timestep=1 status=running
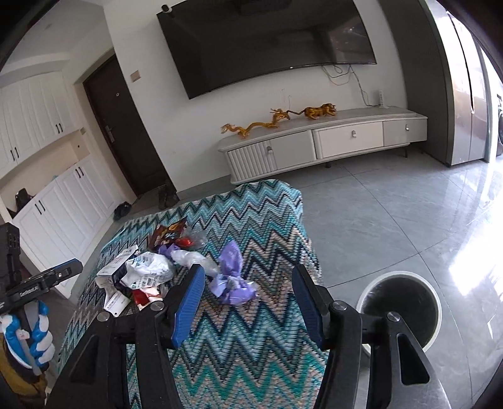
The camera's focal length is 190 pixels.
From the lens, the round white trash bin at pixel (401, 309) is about 402 mm away.
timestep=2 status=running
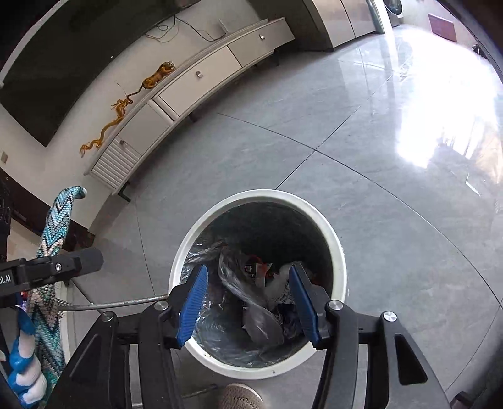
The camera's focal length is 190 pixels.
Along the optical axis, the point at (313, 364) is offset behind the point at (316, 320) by 268 mm.
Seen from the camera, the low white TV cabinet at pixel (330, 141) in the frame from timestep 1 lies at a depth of 1197 mm.
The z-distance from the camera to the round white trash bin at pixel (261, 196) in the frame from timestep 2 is 282 mm.
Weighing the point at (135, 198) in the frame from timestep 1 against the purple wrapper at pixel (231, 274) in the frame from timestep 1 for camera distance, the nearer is the purple wrapper at pixel (231, 274) in the frame from timestep 1.
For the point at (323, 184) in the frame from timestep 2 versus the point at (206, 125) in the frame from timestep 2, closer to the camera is the point at (323, 184) in the frame from timestep 2.
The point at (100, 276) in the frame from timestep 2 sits 988 mm from the camera.
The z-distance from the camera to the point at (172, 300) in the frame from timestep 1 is 83 mm.
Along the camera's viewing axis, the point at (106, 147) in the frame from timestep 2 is 892 mm out.
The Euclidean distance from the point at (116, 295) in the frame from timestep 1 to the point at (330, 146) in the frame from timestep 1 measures 1419 mm.
